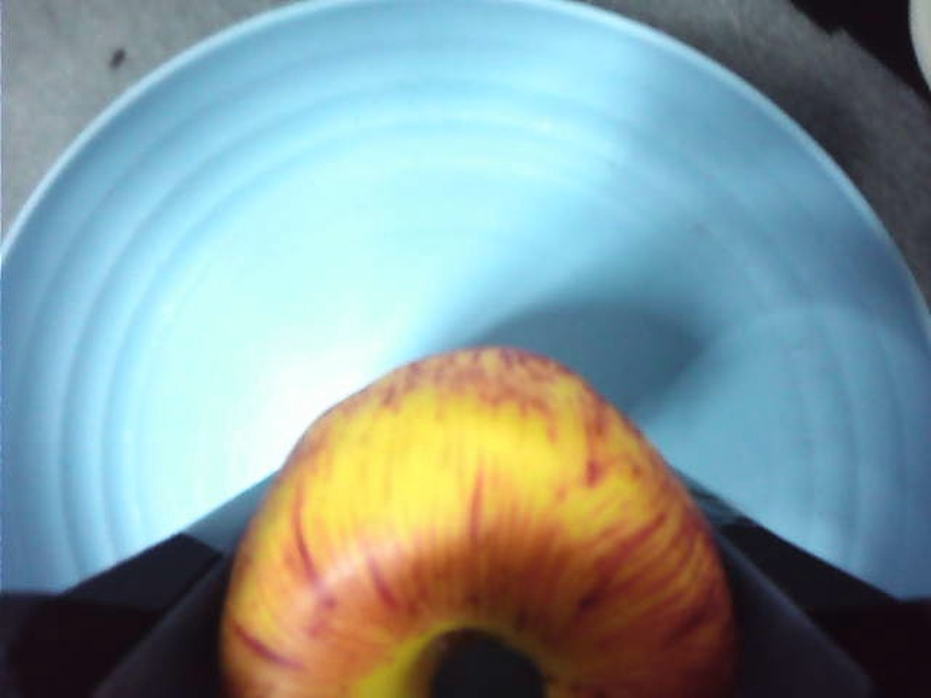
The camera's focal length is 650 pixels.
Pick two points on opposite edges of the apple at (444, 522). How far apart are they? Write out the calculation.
True size ≈ 5.7 cm
Endpoints: (252, 522), (706, 522)
Size in pixels = 706 - 252 = 454 px
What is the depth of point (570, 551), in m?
0.073
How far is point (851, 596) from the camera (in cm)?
8.2
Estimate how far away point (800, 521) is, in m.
0.140
